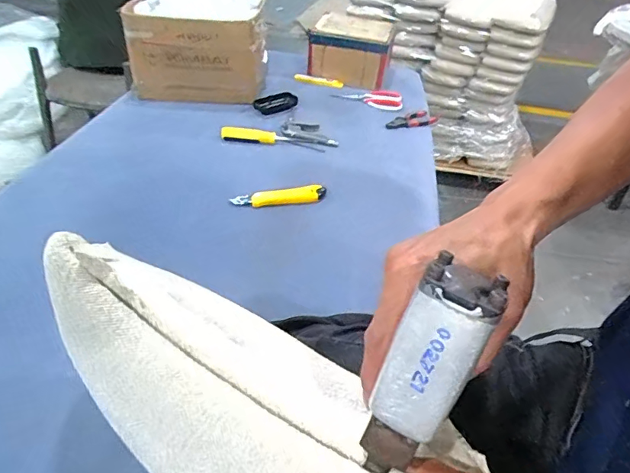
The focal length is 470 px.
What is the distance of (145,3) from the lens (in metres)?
1.10

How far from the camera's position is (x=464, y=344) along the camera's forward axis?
228 millimetres

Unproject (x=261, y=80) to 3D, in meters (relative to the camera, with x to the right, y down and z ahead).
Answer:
(-0.141, -0.415, 1.256)

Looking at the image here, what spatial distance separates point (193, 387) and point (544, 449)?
27.9cm

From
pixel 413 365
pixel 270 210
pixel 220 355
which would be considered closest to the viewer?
pixel 413 365

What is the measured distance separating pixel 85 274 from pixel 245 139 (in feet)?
2.29

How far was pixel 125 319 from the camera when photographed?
1.139ft

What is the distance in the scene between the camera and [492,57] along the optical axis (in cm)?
196.4

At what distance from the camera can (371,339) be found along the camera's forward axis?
0.28 metres

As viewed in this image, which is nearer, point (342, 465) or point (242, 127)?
point (342, 465)

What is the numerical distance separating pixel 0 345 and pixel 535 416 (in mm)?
591

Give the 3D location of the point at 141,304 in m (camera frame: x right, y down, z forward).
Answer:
(-0.130, 0.051, 0.354)

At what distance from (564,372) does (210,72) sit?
3.362ft

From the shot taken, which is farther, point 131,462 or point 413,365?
point 131,462

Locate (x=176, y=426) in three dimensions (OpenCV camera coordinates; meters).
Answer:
(-0.100, 0.137, 0.342)

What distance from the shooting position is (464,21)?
196.2cm

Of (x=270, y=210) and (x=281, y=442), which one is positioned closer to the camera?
(x=281, y=442)

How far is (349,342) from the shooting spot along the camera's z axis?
44.3cm

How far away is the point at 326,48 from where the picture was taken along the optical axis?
1.23 m

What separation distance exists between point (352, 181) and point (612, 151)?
2.210 ft

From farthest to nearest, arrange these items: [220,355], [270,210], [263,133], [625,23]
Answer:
1. [625,23]
2. [263,133]
3. [270,210]
4. [220,355]

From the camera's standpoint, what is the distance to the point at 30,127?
2.26 meters

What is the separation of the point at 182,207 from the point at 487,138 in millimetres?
1787
